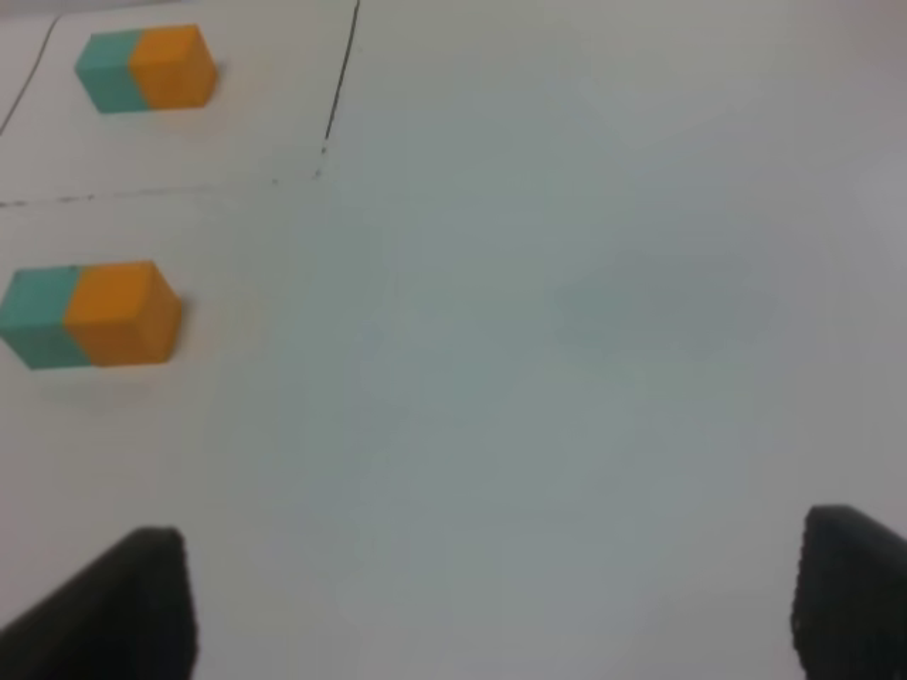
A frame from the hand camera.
**Question:** Determine whether the teal cube at column 33, row 308 is within 80 cm of the end-effector fingertips. Return a boolean.
**Answer:** true

**Question:** gripper has to go right for the orange cube at column 124, row 312? Return a boolean.
**Answer:** false

**Question:** What's the distance from my viewpoint to the orange cube at column 124, row 312 (centimeters)? Digits only.
**Answer:** 43.7

